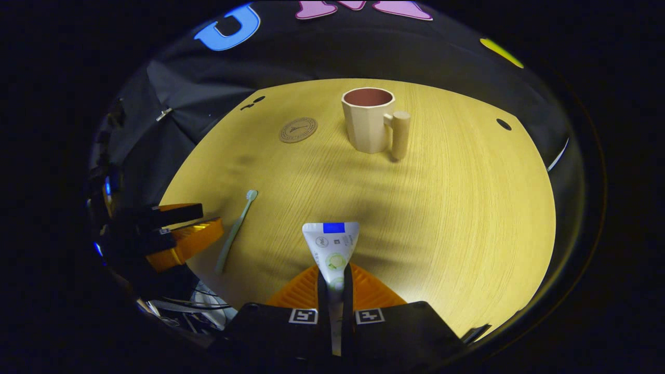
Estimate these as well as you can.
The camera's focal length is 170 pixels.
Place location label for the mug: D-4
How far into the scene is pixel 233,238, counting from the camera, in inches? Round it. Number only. 9
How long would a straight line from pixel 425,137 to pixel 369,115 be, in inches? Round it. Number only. 6
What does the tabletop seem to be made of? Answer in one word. Wood
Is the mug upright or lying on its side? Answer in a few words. It is upright.
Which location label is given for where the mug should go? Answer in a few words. D-4
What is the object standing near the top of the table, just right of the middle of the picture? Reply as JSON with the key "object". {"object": "mug"}
